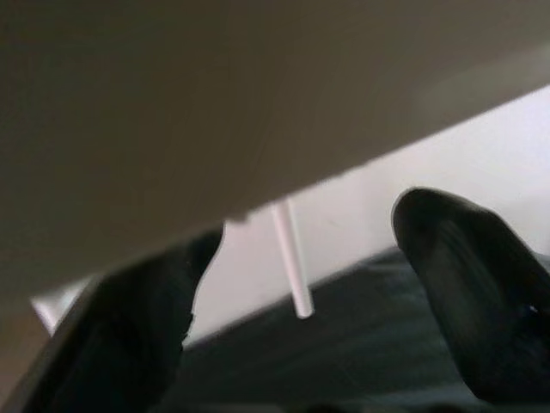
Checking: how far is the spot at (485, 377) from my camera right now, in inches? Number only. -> 2.6
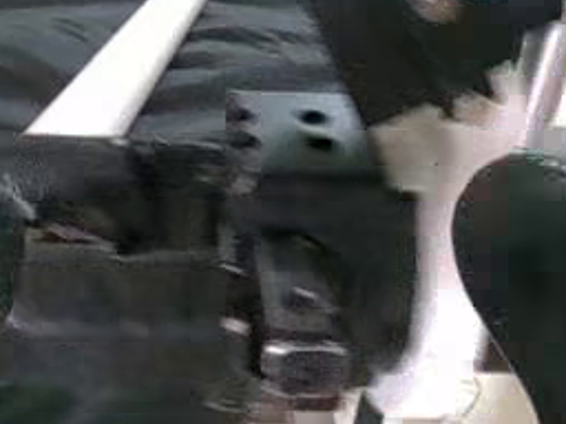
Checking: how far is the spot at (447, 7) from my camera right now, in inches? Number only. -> 5.7
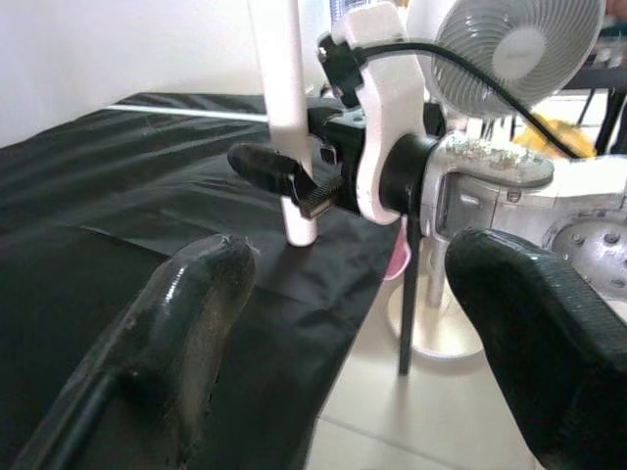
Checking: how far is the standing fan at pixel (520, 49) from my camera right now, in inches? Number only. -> 20.0
